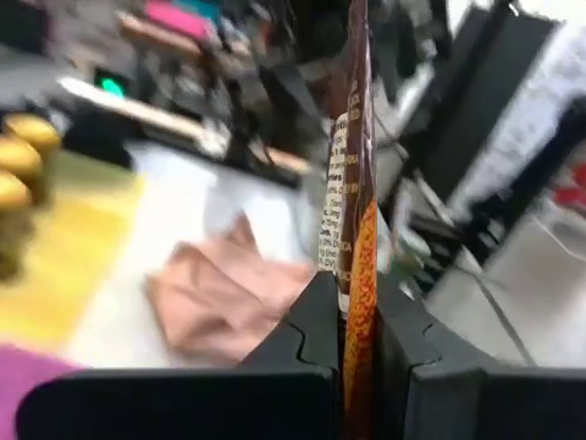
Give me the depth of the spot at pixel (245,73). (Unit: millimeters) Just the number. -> 318
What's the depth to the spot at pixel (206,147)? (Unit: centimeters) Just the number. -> 87.3
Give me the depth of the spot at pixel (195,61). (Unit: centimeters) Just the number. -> 176.0
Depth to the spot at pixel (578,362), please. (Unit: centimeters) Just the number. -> 251.6
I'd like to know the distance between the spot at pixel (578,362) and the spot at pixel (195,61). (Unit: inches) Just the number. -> 116.0
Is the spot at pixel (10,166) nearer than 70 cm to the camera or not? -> Yes
